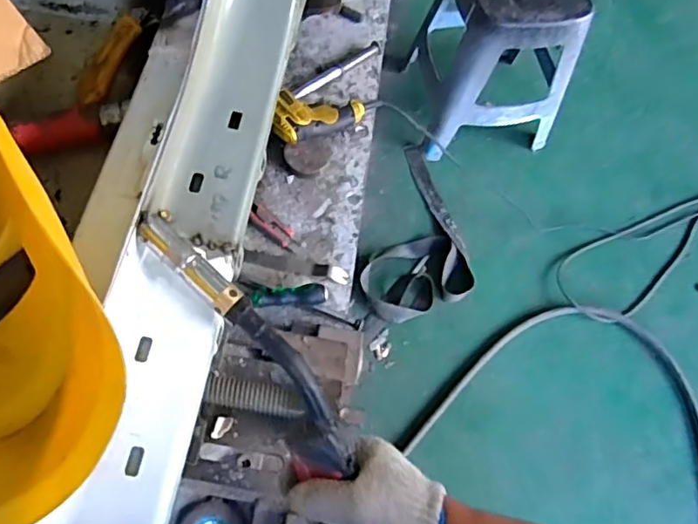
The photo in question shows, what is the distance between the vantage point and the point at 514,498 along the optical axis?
4.678ft

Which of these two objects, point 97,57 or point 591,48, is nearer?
point 97,57

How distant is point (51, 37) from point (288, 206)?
18.48 inches

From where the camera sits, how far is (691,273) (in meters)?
1.676

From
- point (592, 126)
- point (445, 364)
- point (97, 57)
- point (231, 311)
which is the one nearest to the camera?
point (231, 311)

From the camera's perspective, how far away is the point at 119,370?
339 millimetres

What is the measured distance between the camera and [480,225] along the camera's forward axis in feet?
5.548

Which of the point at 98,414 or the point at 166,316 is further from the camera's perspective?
the point at 166,316

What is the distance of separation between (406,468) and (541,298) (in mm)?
1229

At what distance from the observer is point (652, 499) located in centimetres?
146.1

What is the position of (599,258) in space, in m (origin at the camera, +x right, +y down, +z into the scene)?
(0.651, -0.013, 1.649)

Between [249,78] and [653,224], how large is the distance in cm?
146.7

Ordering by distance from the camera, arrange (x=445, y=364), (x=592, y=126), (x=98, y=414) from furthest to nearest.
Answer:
(x=592, y=126) → (x=445, y=364) → (x=98, y=414)

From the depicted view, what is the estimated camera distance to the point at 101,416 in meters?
0.356

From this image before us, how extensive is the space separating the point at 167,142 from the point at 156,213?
63 mm

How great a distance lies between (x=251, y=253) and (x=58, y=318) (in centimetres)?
57.6

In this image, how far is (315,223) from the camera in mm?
1025

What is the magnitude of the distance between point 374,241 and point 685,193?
0.876m

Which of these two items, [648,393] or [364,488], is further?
[648,393]

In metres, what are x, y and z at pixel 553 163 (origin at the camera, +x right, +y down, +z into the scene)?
(0.585, -0.287, 1.783)

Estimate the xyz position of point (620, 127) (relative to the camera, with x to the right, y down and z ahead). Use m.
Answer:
(0.773, -0.388, 1.783)

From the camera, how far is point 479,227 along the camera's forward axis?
169.2cm

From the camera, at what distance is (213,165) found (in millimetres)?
526
